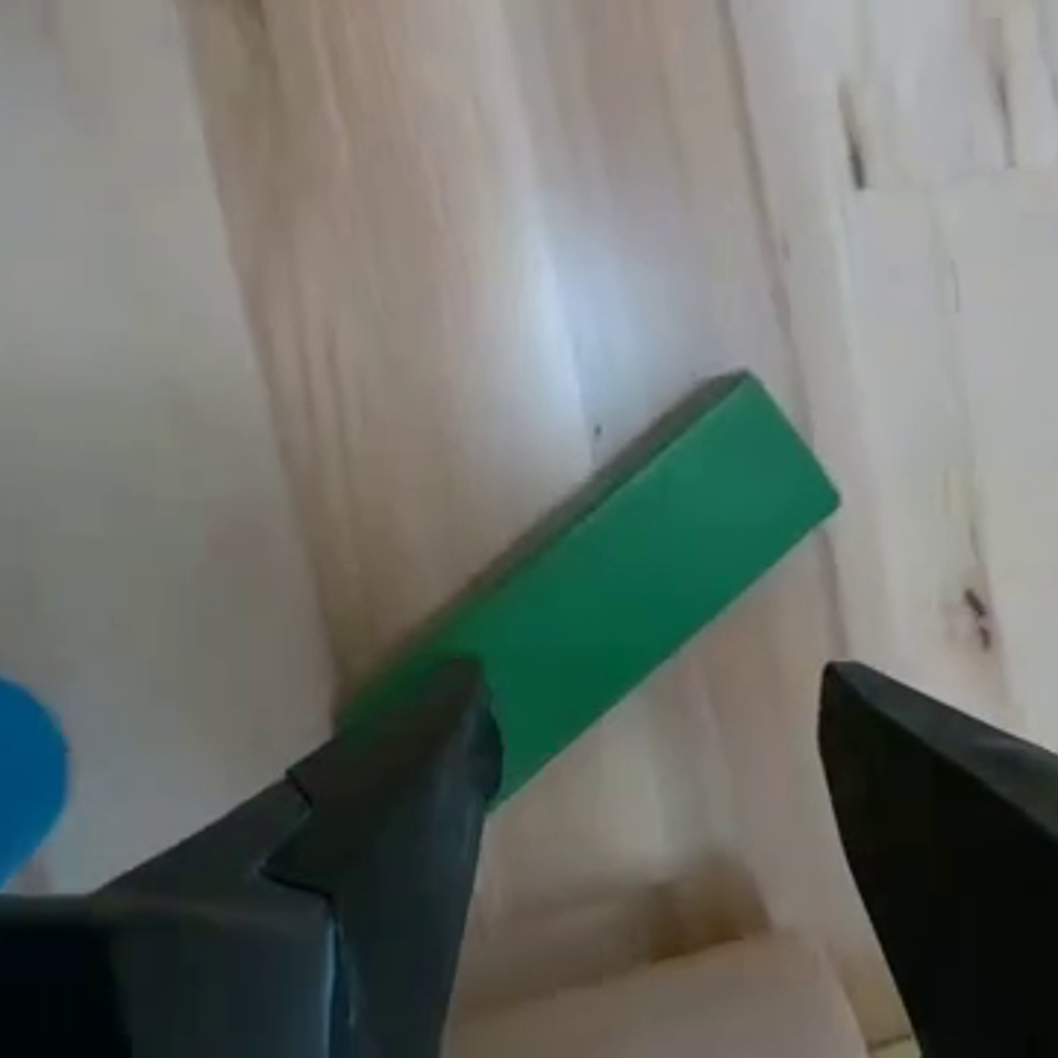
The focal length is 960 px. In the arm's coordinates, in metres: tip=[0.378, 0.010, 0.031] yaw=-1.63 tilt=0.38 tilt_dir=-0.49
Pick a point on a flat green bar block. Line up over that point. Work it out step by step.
Flat green bar block: at (601, 589)
Spot straight below the gripper: (629, 666)
Gap right in the image ≈ -0.004 m
Gap up in the image ≈ 0.011 m
Image right, in the arm's axes = (cos(yaw), sin(yaw)) = (cos(-1.63), sin(-1.63)) = (-0.059, -0.998)
Image up, in the arm's axes = (-sin(yaw), cos(yaw)) = (0.998, -0.059)
Move = gap right × image right + gap up × image up = -0.004 × (-0.059, -0.998) + 0.011 × (0.998, -0.059) = (0.011, 0.003) m
Target = tip + move = (0.378, 0.010) + (0.011, 0.003) = (0.389, 0.013) m
Length of the move = √(0.011² + 0.003²) = 0.011 m
Lined up to begin with (within 0.02 m)? 0.011 < 0.02, so yes
